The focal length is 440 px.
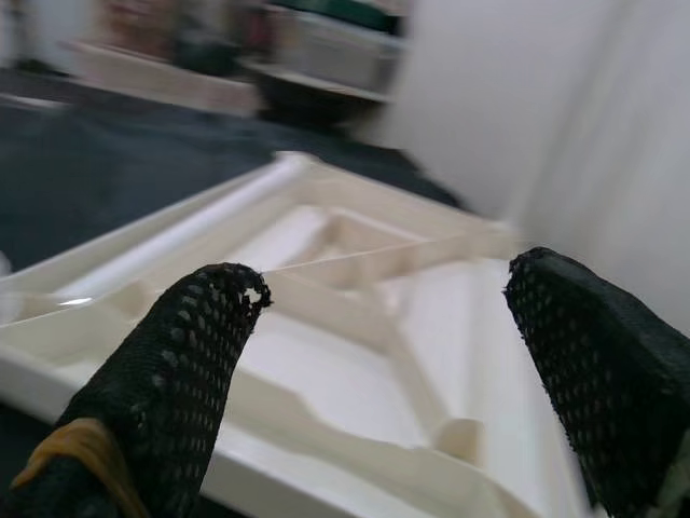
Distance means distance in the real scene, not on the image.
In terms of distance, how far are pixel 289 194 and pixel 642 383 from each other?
0.454m

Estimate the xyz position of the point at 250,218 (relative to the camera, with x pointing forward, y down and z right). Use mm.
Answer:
(432, -33, -95)

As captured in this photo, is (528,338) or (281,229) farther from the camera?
(281,229)

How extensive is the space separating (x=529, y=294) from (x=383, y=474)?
16.1 centimetres

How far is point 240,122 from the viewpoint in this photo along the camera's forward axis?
2.704 feet

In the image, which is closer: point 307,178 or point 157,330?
point 157,330

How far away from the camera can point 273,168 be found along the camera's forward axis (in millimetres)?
521

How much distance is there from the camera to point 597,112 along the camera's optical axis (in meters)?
0.523

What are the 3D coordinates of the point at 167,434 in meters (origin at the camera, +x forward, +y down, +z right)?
(0.061, 0.026, -0.025)

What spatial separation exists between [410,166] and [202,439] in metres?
0.789

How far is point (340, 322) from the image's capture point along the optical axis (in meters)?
0.324

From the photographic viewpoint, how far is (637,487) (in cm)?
6.2

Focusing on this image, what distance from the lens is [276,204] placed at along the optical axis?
18.57 inches

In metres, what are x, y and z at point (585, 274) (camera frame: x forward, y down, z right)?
(0.081, 0.004, 0.045)

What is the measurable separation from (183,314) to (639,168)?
0.540m

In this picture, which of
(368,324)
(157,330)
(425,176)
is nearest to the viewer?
(157,330)

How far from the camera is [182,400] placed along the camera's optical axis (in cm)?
6.5

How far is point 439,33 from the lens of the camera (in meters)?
0.827

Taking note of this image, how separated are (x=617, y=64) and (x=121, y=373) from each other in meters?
0.613

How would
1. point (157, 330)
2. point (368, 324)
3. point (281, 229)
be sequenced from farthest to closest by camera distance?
point (281, 229), point (368, 324), point (157, 330)

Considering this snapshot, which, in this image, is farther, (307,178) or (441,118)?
(441,118)

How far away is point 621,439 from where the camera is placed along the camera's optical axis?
63mm

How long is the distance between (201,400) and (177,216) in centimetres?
35.9
